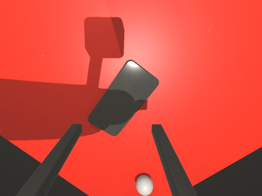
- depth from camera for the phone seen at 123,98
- 24.1 cm
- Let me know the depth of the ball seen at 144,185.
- 28.4 cm
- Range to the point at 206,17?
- 21.1 cm
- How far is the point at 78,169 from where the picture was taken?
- 30.3 cm
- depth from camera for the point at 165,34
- 21.6 cm
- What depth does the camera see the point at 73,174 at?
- 30.8 cm
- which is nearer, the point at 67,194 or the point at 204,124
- the point at 204,124
